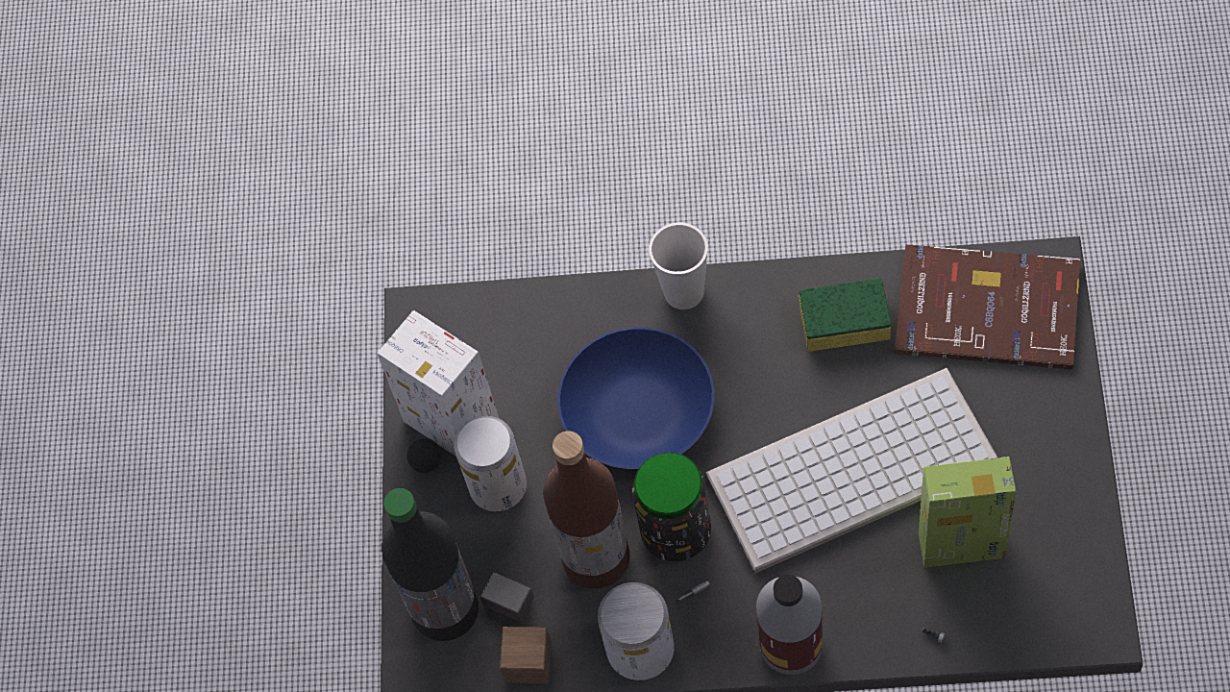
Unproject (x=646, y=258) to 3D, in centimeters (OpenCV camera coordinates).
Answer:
(4.7, -13.3, 353.1)

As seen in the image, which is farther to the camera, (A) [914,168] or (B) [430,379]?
(A) [914,168]

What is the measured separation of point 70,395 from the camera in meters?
3.51

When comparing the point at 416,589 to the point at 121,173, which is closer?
the point at 416,589

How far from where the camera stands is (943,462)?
102.01 inches

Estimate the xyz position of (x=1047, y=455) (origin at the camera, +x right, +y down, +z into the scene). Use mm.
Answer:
(484, 122, 2603)

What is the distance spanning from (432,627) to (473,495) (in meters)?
0.17

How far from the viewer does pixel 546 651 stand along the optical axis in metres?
2.51

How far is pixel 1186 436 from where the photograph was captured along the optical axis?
3.32 meters

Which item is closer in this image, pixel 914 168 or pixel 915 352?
pixel 915 352

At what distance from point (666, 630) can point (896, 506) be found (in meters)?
0.31

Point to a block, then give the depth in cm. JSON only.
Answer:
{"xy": [526, 654], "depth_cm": 249.9}

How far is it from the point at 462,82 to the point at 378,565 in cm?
82.6

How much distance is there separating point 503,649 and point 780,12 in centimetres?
153.0

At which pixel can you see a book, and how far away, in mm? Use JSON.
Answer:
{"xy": [988, 307], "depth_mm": 2680}

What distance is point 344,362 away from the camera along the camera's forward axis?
3495 millimetres

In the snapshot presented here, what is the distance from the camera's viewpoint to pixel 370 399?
3463 millimetres

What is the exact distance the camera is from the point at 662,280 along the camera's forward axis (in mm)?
2664

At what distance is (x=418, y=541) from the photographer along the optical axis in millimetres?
2368
